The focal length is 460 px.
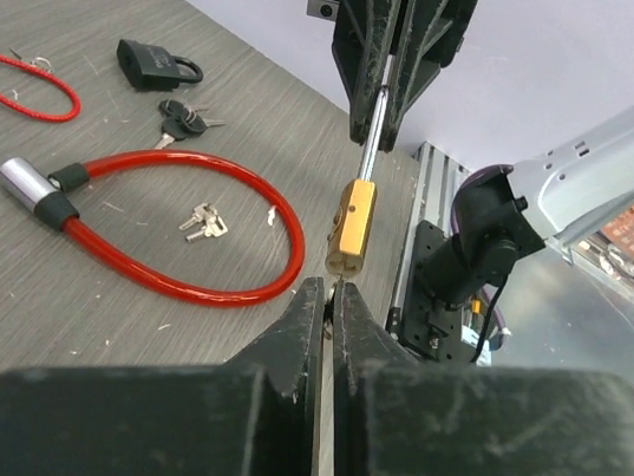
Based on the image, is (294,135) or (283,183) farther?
(294,135)

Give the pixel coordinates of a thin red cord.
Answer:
[19,76]

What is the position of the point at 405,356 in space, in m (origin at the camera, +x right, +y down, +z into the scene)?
(0.017, 0.022, 0.086)

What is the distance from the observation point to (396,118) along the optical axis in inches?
6.75

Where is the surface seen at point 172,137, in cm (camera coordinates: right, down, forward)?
(-14.3, -10.0, 46.5)

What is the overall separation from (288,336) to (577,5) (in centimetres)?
67.8

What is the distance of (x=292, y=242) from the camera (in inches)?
17.98

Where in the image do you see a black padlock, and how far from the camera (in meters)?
(157, 62), 0.489 meters

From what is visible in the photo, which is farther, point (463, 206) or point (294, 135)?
point (294, 135)

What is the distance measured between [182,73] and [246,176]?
15.2 centimetres

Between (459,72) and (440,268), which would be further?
(459,72)

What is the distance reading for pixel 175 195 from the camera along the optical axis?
16.75 inches

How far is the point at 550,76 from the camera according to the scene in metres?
0.644

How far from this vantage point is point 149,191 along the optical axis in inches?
16.25

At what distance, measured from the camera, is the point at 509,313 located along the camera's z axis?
57.5 cm

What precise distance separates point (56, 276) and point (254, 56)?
440mm

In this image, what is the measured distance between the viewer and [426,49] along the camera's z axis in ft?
0.609

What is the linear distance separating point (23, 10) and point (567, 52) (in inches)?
25.97

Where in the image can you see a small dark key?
(329,306)

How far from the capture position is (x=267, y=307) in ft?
1.311
